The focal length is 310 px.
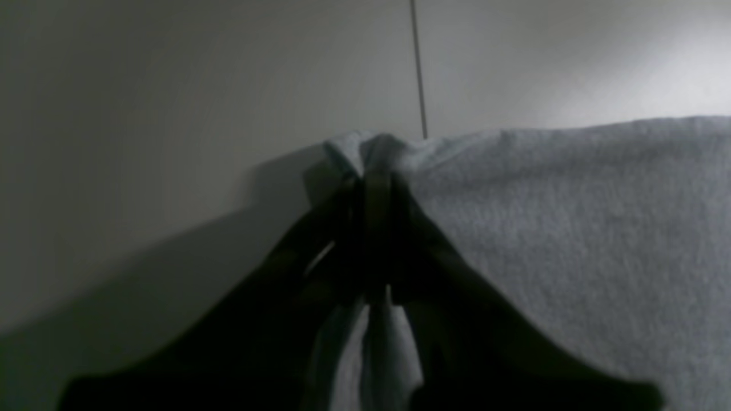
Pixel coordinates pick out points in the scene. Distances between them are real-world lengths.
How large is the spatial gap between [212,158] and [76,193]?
1.98 inches

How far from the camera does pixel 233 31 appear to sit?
0.398 ft

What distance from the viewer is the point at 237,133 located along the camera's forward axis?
12.1 cm

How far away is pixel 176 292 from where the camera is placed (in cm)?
12.1

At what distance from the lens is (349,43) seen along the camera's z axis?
0.128 meters

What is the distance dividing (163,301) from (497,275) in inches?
5.47

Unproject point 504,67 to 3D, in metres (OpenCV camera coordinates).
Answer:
(0.060, -0.064, 0.140)

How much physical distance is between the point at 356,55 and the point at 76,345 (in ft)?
0.515

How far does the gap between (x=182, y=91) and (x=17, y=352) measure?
0.377 ft

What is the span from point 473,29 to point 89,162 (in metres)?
0.165

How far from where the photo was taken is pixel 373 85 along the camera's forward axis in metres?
0.129

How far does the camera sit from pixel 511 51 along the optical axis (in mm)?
141

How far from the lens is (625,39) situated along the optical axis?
152 mm

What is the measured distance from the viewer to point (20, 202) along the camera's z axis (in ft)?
0.362

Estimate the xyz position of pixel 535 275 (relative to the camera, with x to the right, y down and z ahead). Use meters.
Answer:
(0.075, 0.031, 0.142)

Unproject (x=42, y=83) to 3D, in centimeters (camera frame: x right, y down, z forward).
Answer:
(-12.0, -4.6, 11.1)

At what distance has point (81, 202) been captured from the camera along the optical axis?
0.373 feet

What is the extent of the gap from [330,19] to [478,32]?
0.066 meters
